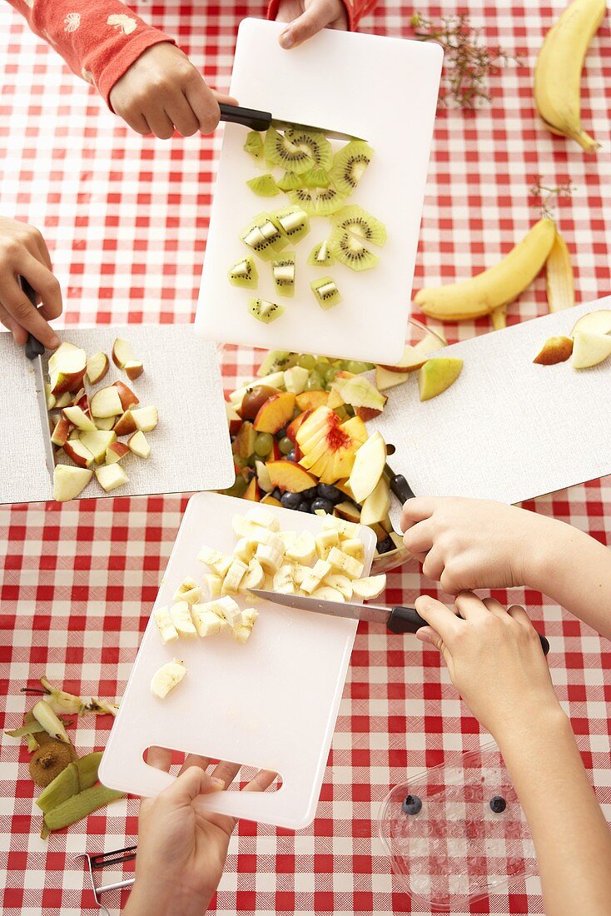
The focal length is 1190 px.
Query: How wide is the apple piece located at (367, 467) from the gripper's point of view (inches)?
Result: ~0.9 inches
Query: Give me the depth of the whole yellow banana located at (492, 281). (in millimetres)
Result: ~1052 millimetres
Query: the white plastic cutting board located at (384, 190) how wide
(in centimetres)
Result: ~16.0 centimetres
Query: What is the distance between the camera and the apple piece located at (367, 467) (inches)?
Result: ~35.1 inches
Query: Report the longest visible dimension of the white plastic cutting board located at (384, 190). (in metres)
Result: ~0.253 metres
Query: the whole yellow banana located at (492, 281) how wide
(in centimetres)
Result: ~3.4 centimetres
